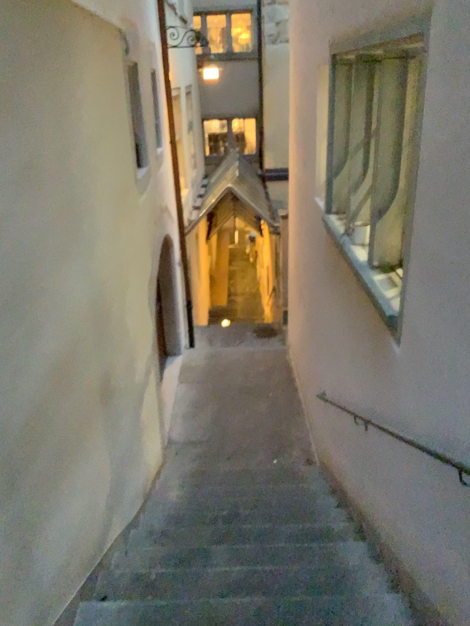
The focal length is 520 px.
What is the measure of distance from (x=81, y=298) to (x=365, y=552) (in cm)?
221

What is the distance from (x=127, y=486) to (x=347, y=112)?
3112 millimetres

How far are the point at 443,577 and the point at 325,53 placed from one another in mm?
3916

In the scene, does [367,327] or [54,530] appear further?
[367,327]

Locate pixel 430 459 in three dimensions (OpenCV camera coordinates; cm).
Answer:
(87, 68, 232)

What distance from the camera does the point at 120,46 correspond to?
3.90 metres

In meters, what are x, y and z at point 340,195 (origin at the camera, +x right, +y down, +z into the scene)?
(0.83, -0.87, 4.08)

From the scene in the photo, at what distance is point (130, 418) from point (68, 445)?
4.61ft

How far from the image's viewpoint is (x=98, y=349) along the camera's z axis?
2.93 meters

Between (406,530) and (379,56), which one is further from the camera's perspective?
(379,56)

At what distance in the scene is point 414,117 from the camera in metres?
2.70

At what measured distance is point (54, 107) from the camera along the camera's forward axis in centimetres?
232

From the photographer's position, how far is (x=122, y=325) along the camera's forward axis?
3.62 m

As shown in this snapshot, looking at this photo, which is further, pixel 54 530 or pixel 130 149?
pixel 130 149

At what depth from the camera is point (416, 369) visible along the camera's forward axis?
231 centimetres

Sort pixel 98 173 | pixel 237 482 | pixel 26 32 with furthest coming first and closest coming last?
pixel 237 482 → pixel 98 173 → pixel 26 32

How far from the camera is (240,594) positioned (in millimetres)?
2557

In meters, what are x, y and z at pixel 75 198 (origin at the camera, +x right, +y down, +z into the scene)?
(-0.79, -0.54, 2.59)

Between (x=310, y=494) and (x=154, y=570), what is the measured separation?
1801 mm

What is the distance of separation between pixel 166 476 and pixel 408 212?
12.0 feet

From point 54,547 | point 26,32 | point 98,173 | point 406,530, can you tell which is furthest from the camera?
point 98,173

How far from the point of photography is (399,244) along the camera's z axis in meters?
2.98

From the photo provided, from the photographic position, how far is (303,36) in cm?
485
